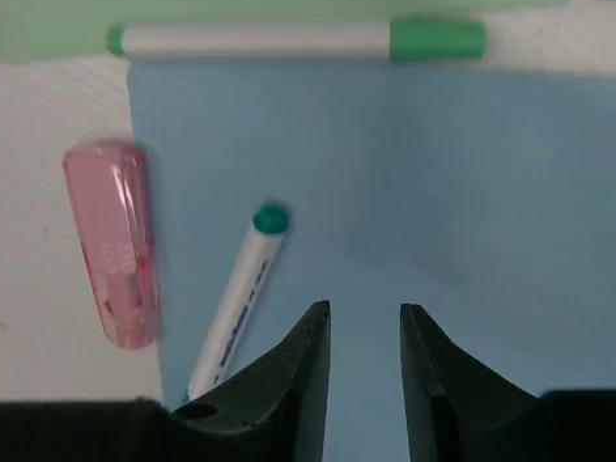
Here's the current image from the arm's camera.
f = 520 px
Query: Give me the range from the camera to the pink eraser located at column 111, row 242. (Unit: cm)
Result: 19.1 centimeters
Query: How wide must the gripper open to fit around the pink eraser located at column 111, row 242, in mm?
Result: 26 millimeters
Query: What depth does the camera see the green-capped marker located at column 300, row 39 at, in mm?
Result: 172 millimeters
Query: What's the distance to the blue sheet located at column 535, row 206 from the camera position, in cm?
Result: 18.8 centimeters
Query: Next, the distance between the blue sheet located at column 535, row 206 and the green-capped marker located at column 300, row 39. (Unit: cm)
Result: 10.2 centimeters
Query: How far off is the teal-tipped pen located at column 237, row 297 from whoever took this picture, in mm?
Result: 208 millimeters
